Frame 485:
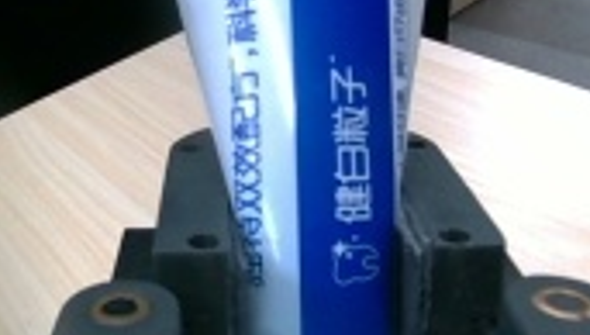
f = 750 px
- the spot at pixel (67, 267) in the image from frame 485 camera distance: 13.9 in
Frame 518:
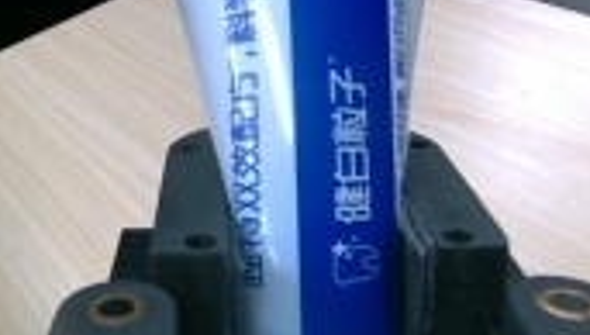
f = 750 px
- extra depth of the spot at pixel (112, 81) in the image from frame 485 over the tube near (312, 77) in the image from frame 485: 16.5 in
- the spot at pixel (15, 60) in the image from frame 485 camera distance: 28.1 in
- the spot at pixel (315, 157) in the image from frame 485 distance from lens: 3.3 in
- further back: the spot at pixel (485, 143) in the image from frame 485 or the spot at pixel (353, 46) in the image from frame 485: the spot at pixel (485, 143) in the image from frame 485
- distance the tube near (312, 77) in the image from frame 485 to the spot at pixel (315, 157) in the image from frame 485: 0.3 in
